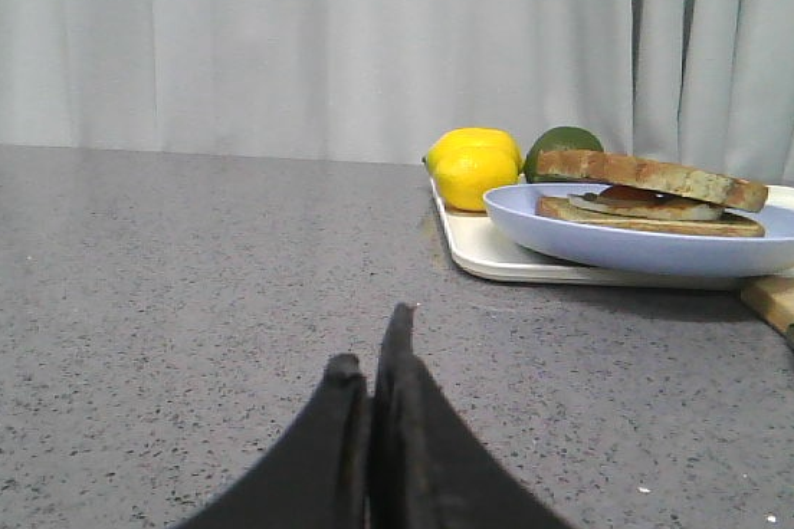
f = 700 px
Would the test x < width / 2 evaluate to true for the cutting board at pixel (780, 299)? no
If this photo were flipped left-to-right, on which side would the plate at pixel (777, 256) appear, left or right? left
